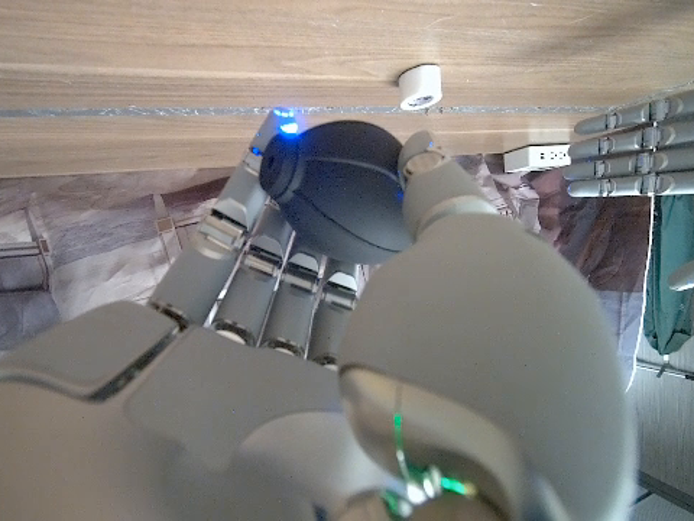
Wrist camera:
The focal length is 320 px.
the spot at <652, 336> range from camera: 168.7cm
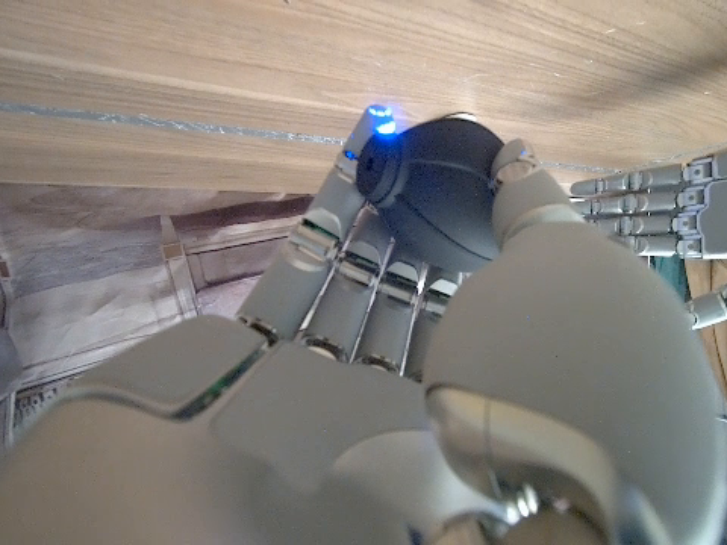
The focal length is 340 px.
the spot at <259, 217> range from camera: 60.0cm
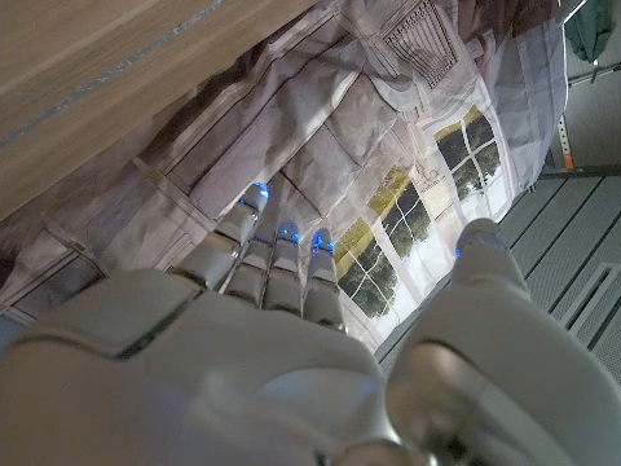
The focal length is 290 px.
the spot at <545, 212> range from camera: 187.2cm
